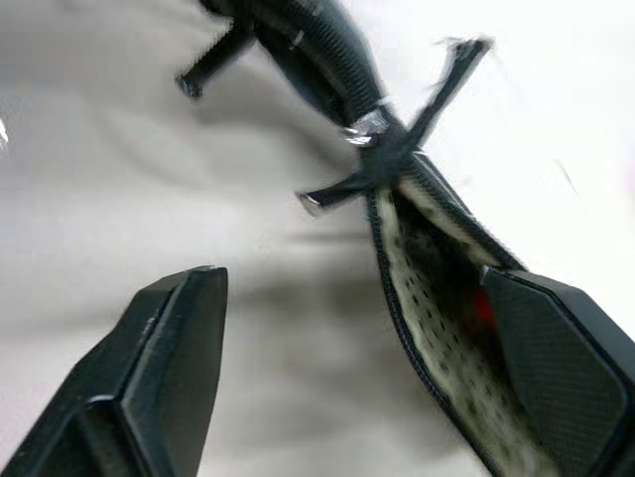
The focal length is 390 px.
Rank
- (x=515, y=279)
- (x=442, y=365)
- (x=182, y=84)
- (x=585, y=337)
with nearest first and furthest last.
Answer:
(x=585, y=337) < (x=515, y=279) < (x=442, y=365) < (x=182, y=84)

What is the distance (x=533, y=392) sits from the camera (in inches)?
3.09

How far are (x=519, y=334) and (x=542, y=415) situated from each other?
16 millimetres

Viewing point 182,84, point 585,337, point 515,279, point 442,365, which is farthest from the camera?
point 182,84

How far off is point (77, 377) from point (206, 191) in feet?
0.455

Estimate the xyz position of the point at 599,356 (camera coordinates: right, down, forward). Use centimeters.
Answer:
(4.5, 1.9, 6.1)

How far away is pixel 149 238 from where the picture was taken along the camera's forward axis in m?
0.171

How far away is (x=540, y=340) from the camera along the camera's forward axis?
0.076m

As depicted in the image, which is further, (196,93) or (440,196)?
(196,93)

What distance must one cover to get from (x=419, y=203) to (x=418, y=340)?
0.046 m

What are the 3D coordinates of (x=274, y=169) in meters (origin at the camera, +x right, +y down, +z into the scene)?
(-0.021, -0.036, 0.204)

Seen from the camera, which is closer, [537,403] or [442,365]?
[537,403]

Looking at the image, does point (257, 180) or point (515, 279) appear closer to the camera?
point (515, 279)

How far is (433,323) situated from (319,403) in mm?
62

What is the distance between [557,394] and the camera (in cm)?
7.1

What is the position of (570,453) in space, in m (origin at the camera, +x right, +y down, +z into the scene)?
(0.045, 0.037, 0.068)

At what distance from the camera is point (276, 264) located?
0.184 metres

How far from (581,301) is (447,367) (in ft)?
0.203

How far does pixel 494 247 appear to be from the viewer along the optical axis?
0.362 feet

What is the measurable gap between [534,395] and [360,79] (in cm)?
10.7

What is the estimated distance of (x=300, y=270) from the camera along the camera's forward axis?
185 mm

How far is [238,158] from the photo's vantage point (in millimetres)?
200

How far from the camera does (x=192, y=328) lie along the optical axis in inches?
2.79
